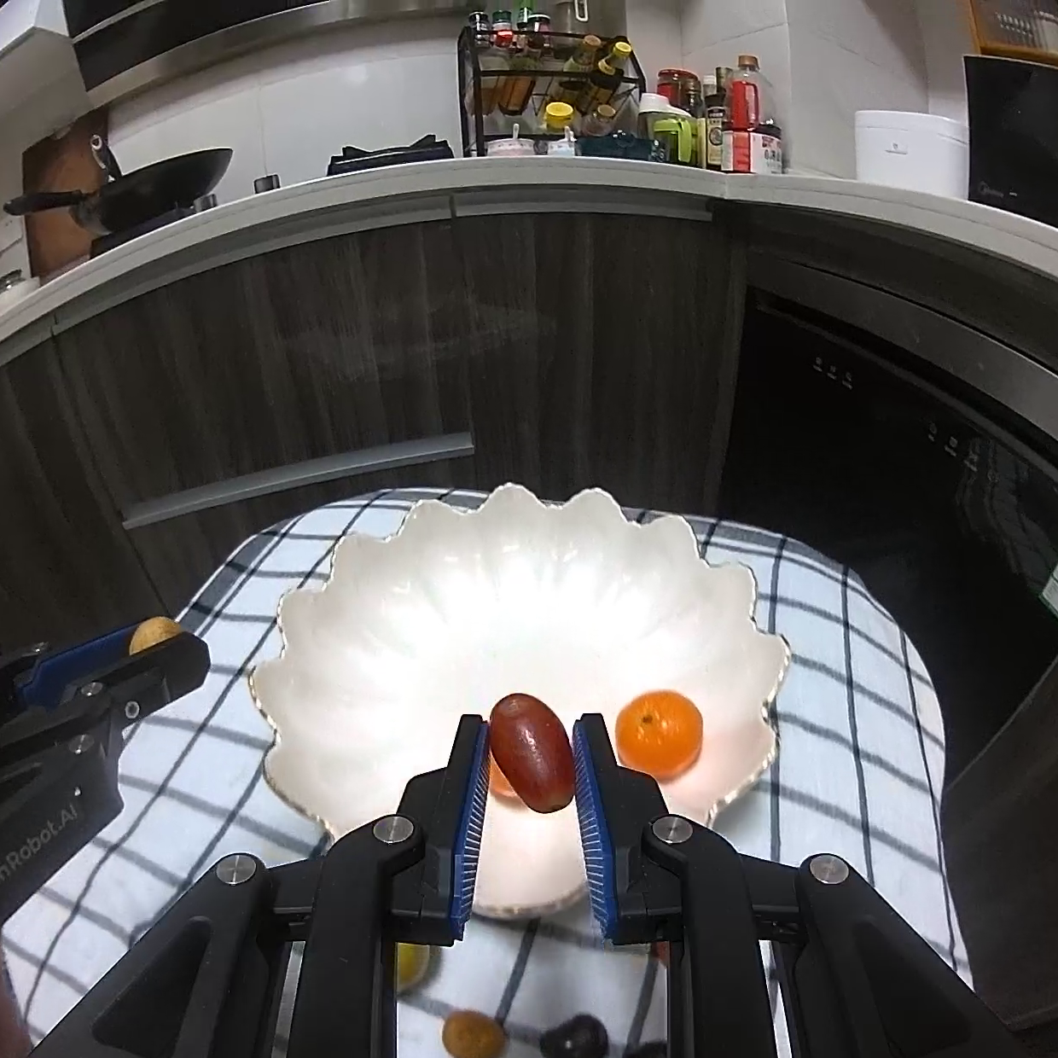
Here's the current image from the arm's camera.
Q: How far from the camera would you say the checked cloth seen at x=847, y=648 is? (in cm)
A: 31.9 cm
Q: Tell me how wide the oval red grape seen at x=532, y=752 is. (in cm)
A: 1.8 cm
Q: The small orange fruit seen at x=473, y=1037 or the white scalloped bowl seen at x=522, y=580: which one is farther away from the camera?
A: the white scalloped bowl
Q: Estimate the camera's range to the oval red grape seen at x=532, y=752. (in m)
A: 0.111 m
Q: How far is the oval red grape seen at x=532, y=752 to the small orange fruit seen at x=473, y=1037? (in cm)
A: 15.2 cm
